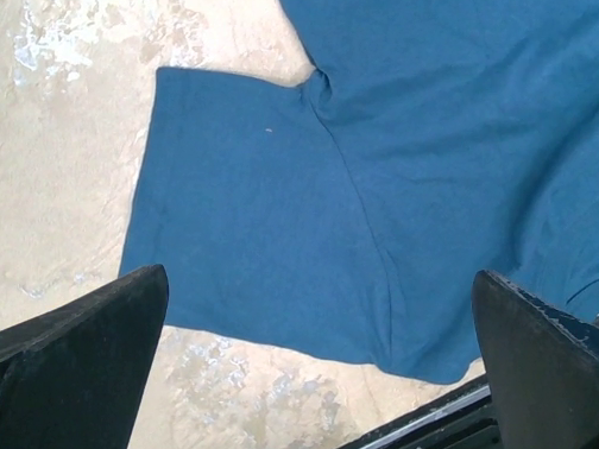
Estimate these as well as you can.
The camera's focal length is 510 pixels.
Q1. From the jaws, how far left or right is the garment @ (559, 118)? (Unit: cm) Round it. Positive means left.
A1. -15

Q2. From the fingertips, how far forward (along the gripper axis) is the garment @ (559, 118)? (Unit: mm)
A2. 189

